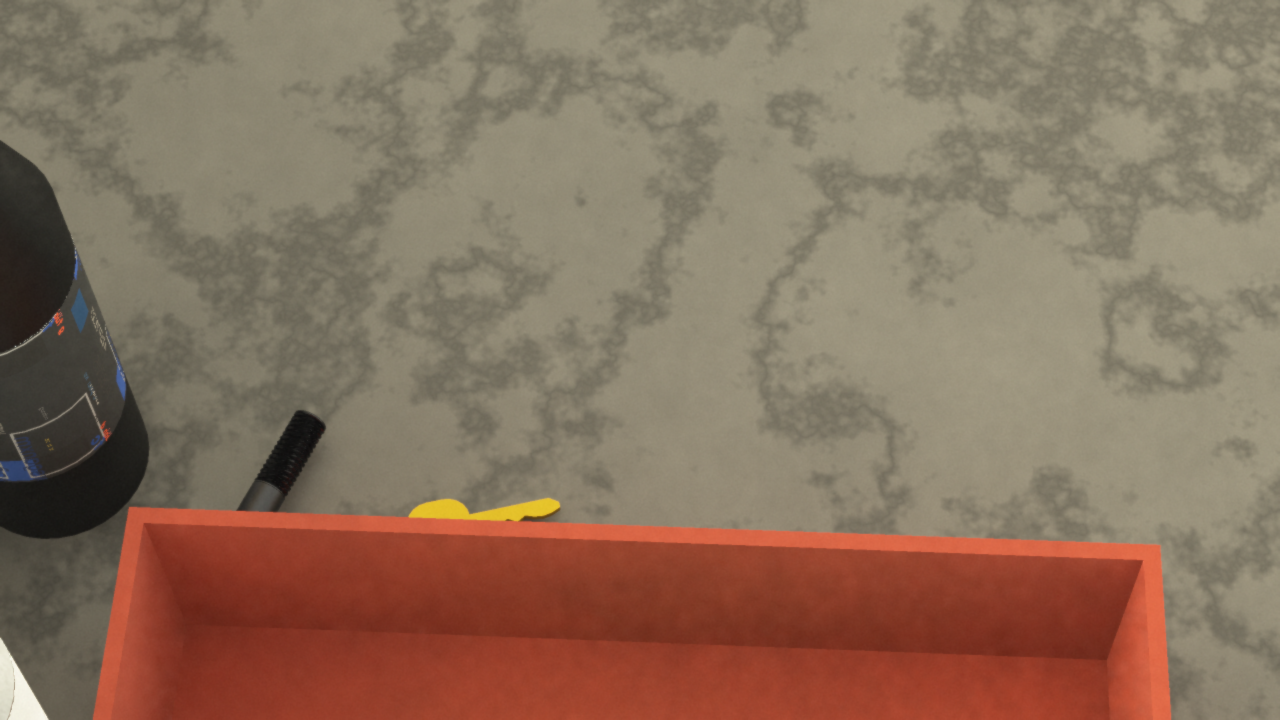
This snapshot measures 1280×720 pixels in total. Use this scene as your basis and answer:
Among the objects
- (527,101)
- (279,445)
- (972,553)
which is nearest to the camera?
(972,553)

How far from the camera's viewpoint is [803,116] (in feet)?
2.906

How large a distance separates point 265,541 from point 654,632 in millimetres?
127

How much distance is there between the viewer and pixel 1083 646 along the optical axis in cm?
76.7

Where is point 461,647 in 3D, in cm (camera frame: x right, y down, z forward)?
(-5.6, 9.0, 78.1)

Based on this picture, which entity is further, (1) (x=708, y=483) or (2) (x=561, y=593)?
(1) (x=708, y=483)

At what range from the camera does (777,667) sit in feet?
2.546

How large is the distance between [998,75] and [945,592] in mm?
234

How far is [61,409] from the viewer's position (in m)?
0.746

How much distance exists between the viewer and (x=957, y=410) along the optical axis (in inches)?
32.46

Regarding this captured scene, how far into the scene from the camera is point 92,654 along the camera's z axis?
0.785m

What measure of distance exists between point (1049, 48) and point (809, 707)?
273 millimetres

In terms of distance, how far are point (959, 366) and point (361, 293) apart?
0.673 feet

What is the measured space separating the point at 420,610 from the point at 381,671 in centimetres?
2.6

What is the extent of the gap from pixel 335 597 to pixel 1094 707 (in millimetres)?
237

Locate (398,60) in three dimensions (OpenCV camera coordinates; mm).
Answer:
(-88, -109, 901)

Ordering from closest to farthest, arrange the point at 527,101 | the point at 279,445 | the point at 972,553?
the point at 972,553, the point at 279,445, the point at 527,101

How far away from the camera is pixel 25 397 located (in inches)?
28.77

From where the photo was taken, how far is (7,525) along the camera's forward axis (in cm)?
80.3

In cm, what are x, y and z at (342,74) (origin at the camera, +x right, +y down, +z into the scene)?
(-10.8, -10.3, 89.9)

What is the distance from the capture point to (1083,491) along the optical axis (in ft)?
2.653

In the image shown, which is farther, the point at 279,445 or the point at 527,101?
the point at 527,101

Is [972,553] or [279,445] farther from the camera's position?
[279,445]
